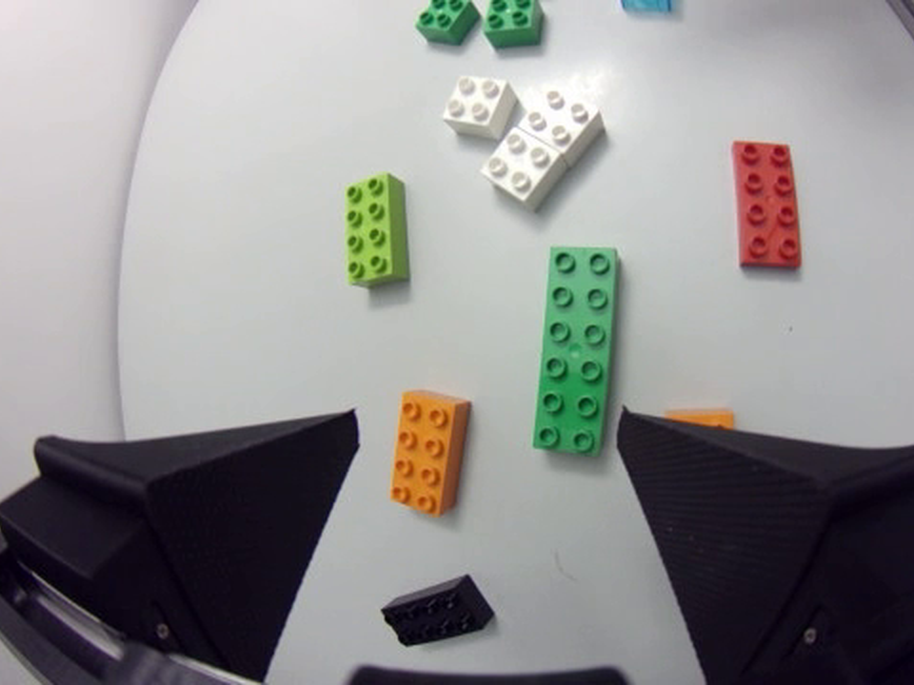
1. Whats the length of the long green brick located at x=579, y=347
Use cm.
9.5 cm.
2. Could you tell me the width of the long green brick located at x=579, y=347 in cm?
3.2 cm.
3. Which lies at a shorter distance from the camera: the orange brick located at x=425, y=451 or the red brick located at x=766, y=202?
The red brick.
4. Estimate depth: the long green brick located at x=579, y=347. Use cm.
19.0 cm.
